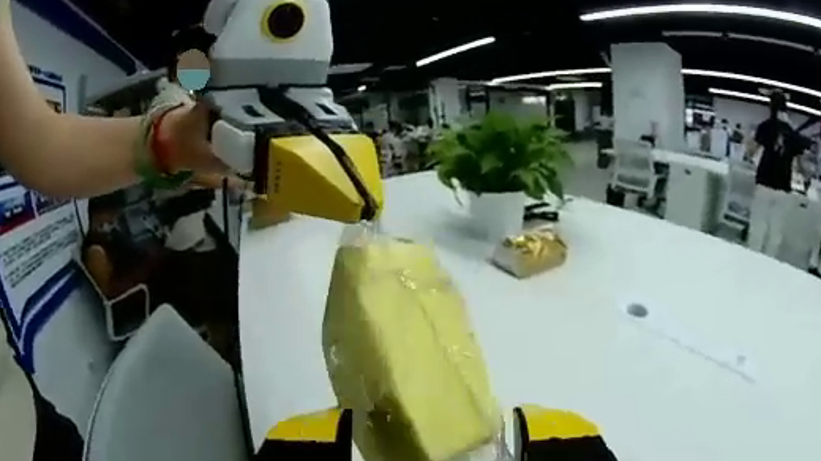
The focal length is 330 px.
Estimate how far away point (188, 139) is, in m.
0.18
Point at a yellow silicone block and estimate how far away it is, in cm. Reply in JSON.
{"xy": [406, 368], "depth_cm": 9.7}
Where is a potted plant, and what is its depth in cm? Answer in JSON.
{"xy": [504, 160], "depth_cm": 74.9}
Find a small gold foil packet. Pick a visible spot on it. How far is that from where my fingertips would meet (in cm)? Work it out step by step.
Where the fingertips would meet: pixel (460, 400), depth ≈ 12.8 cm
Small gold foil packet: pixel (529, 253), depth ≈ 65.2 cm
Ahead = object depth − fingertip depth = 65.2 − 12.8 = 52.4 cm
Right of the fingertips ≈ 18.5 cm
Down from the fingertips ≈ -7.8 cm
Straight-line distance = √(ahead² + right² + down²) = √(52.4² + 18.5² + (-7.8)²) = 56.1 cm
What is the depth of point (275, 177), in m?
0.12
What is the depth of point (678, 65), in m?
3.47
